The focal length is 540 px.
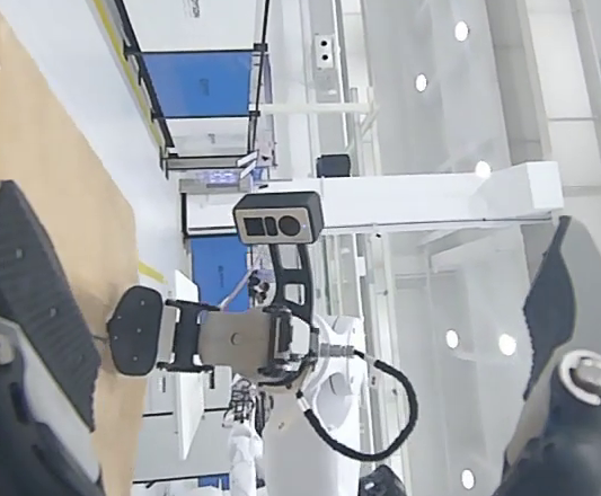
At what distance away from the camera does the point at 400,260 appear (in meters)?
7.597

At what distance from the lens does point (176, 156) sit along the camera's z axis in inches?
241.61

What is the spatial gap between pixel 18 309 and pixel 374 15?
7909mm

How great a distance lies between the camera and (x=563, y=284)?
10.0 centimetres

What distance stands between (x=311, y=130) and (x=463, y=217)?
231.9 centimetres

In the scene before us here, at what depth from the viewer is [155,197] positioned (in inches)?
211.12

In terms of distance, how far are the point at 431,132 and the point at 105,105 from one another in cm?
469.6

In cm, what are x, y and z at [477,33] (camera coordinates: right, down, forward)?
(200.8, -242.8, 589.4)

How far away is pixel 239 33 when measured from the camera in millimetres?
3946

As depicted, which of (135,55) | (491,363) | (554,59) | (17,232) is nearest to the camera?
(17,232)

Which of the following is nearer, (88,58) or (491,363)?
(88,58)

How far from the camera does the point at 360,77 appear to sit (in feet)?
23.965

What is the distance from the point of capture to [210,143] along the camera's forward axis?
19.952 feet

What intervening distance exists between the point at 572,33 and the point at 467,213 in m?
2.123

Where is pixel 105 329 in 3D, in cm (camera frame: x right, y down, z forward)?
(-12.7, 5.3, 35.4)

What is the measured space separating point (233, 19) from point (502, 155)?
352.5 cm

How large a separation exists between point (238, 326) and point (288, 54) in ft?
22.132

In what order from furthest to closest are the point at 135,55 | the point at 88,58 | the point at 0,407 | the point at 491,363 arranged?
the point at 491,363 > the point at 135,55 > the point at 88,58 > the point at 0,407

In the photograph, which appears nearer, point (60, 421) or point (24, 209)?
point (60, 421)

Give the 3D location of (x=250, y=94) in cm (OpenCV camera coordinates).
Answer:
(-45.3, -143.2, 489.5)

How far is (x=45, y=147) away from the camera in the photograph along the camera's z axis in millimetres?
253

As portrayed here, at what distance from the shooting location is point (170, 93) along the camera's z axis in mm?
4729

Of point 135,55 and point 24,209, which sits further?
point 135,55
